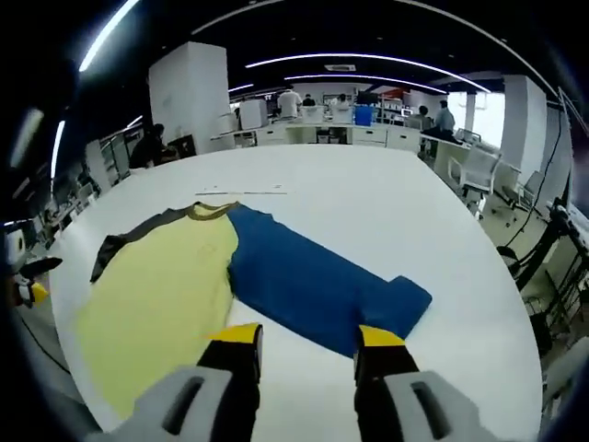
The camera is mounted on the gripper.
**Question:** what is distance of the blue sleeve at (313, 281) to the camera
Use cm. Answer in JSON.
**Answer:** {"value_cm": 23.0}

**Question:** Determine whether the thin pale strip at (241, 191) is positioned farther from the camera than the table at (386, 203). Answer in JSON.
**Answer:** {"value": true}

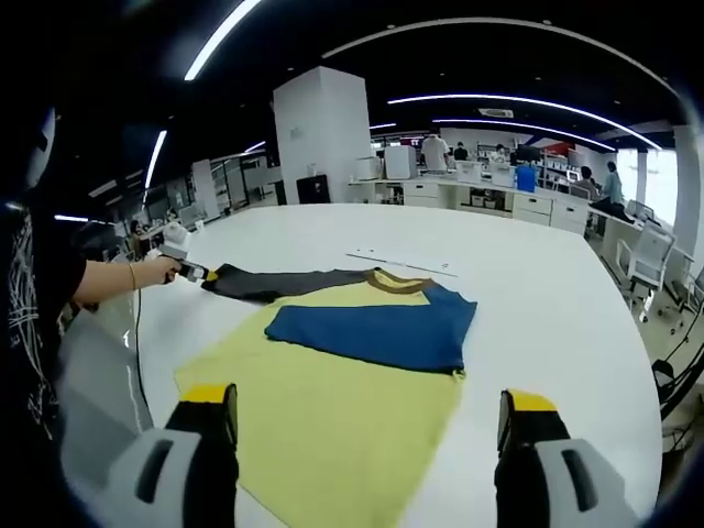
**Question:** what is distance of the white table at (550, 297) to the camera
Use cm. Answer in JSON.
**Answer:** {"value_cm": 34.9}

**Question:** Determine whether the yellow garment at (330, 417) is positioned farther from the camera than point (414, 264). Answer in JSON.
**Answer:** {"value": false}

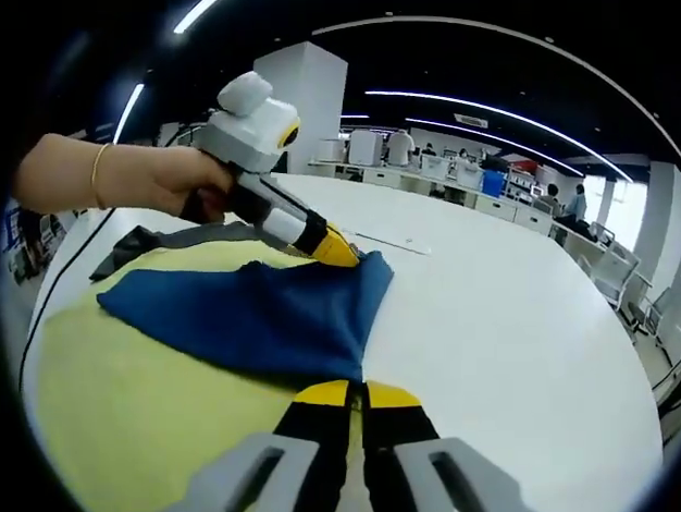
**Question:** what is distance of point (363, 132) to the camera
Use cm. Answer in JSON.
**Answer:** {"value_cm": 219.0}

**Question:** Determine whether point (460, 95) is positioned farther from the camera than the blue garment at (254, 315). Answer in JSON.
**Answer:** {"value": true}

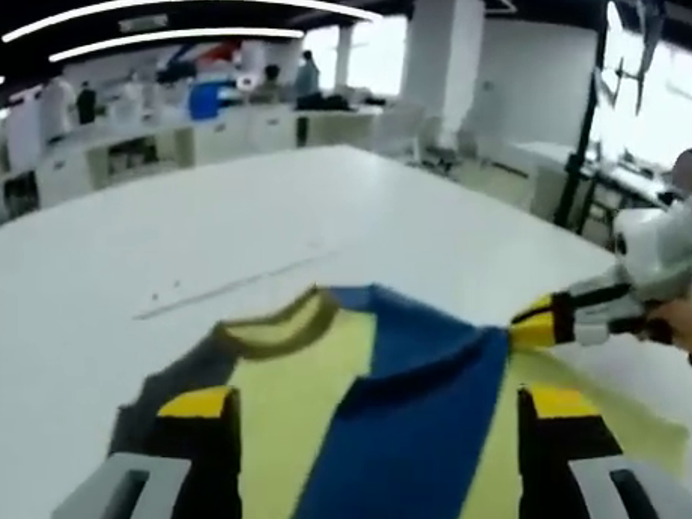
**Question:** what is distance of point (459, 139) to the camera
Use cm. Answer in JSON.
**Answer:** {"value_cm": 316.5}

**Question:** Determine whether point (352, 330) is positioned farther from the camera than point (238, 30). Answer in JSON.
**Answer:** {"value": false}

